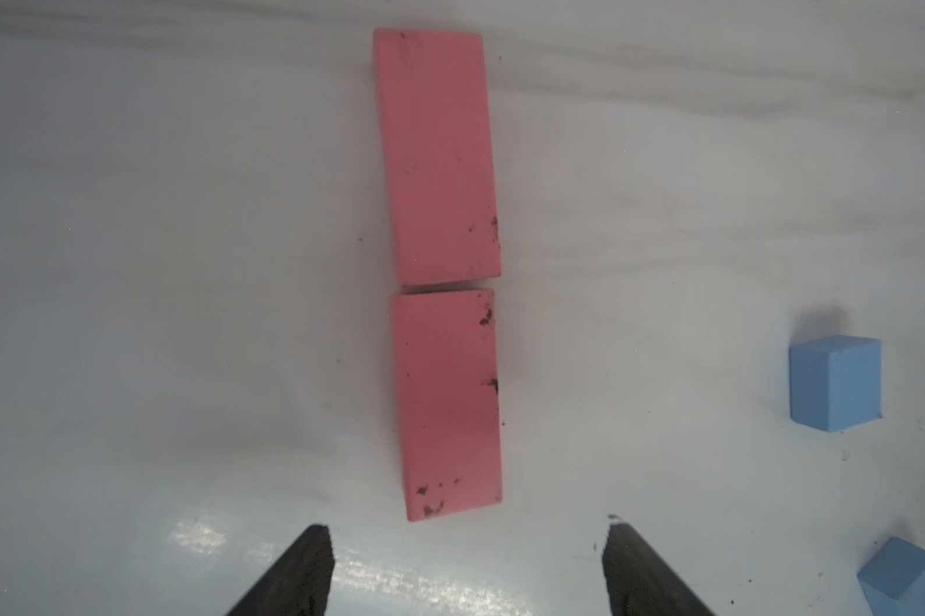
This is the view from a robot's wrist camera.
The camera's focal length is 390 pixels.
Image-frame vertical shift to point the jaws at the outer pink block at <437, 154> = up
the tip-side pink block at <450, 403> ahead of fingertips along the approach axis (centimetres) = 3
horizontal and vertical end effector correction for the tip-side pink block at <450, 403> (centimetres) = 1 to the left / 2 up
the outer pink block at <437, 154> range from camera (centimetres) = 10
